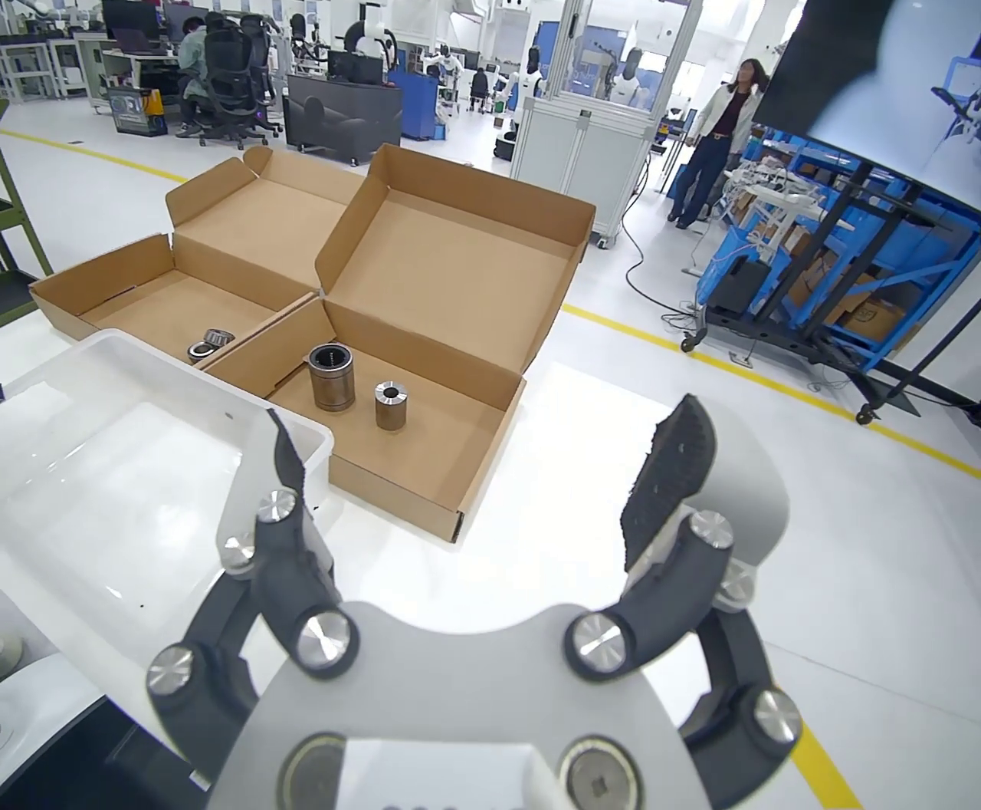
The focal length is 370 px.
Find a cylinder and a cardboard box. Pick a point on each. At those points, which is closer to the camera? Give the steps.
Cylinder: at (332, 361), depth ≈ 44.6 cm
Cardboard box: at (254, 220), depth ≈ 61.7 cm
Compare the depths: 44.6 < 61.7
Closer: cylinder
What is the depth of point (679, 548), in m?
0.072
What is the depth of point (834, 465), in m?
1.430
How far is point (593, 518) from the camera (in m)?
0.413
